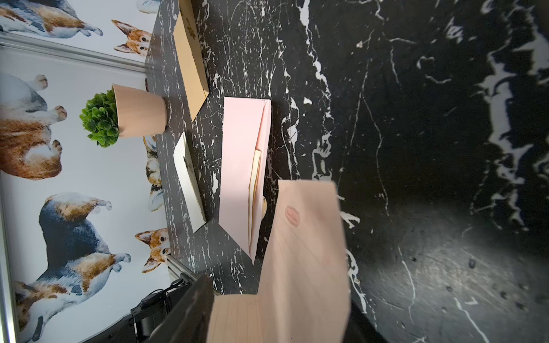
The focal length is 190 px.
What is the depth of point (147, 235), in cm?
74.0
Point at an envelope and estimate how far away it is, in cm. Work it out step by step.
Location: (246, 113)
Edges: (239, 246), (248, 98)
Apparent size = sqrt((248 - 239)^2 + (246 - 98)^2) = 148 px
Physical size ≈ 22.1 cm
Depth = focal length * physical size / apparent size = 190 * 22.1 / 148 = 28.4 cm
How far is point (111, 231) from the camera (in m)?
0.675
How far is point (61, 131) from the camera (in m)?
0.628
